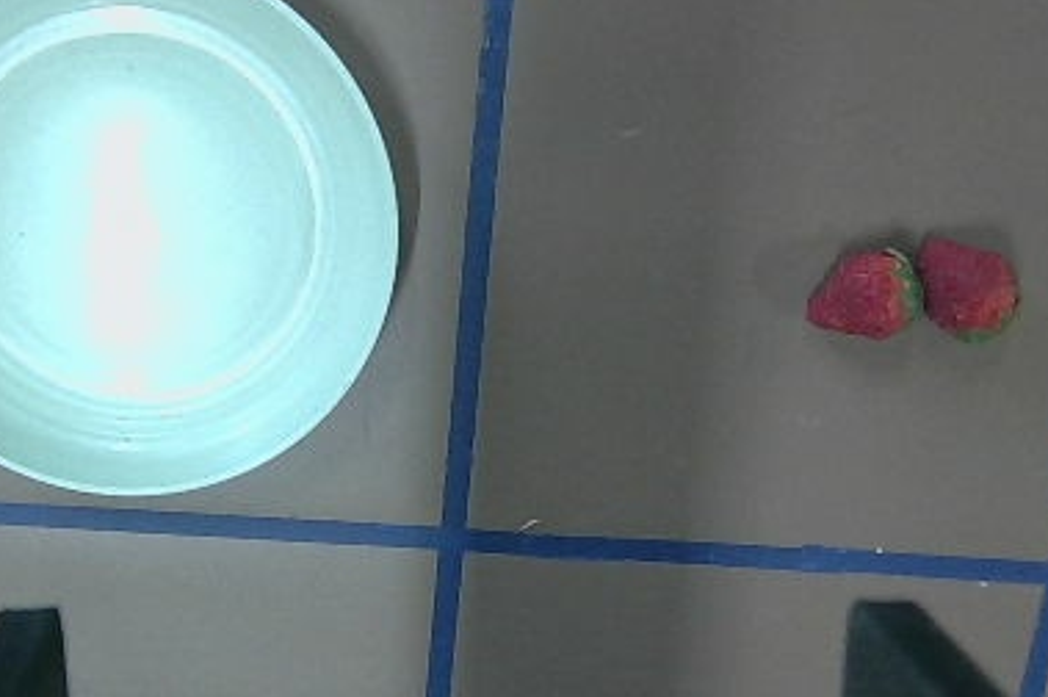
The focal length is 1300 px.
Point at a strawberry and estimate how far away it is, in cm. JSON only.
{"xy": [869, 294], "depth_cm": 45.4}
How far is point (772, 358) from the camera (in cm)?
48.7
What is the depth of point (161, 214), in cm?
47.1
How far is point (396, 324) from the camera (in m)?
0.487
